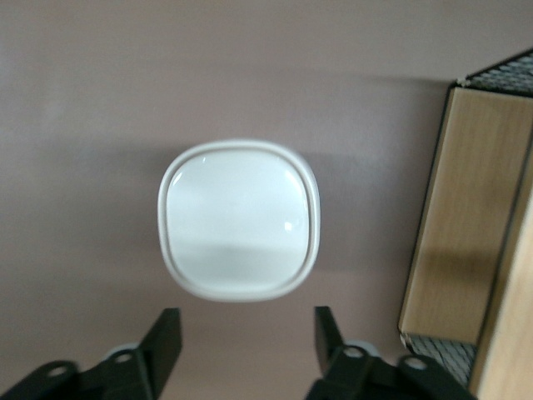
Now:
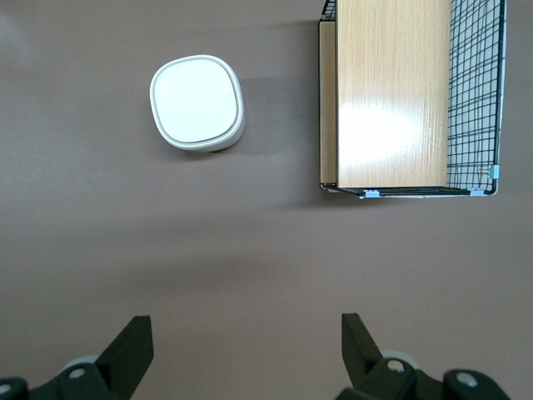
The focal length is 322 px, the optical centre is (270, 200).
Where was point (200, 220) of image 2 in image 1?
[212, 344]
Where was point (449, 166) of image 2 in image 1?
out of view
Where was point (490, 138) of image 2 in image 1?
out of view
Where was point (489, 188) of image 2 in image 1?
out of view
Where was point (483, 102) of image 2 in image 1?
out of view
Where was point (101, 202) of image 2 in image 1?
[75, 292]
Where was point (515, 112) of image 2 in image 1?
out of view
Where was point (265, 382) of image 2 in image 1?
out of view
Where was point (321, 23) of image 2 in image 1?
[458, 91]
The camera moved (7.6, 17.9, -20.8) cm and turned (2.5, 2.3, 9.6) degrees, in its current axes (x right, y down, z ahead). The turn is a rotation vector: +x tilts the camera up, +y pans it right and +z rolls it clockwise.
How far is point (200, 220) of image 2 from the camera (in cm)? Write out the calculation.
In image 1: (212, 344)
Lens distortion: small
Corrected for the turn = (212, 344) rotated by (-2.5, -2.3, -9.6) degrees = (224, 371)
Shift in y = 371 - 220 = 151 px
Pixels from centre = 371 - 200 = 171 px
Depth = (focal length * move down - pixels from centre * move ahead) / shift = (322 * 17.9 - 171 * (-20.8)) / 151 = (5763.8 - (-3556.8)) / 151 = 9320.6 / 151 = 61.7 cm
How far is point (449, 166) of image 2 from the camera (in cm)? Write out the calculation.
In image 1: out of view, so can't triangulate
Depth by eye: about 44.3 cm
